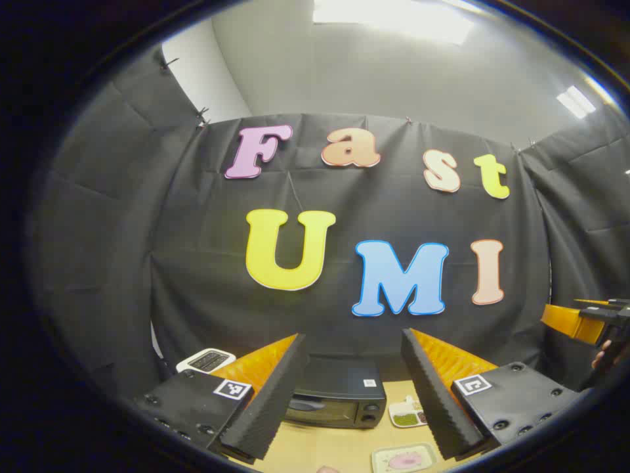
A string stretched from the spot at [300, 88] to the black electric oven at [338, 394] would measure 2.48 m.
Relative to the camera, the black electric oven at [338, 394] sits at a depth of 0.37 m.
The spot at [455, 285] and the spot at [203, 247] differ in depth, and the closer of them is the spot at [455, 285].
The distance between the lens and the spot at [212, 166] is 0.89 m.
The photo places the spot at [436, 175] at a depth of 0.77 m.
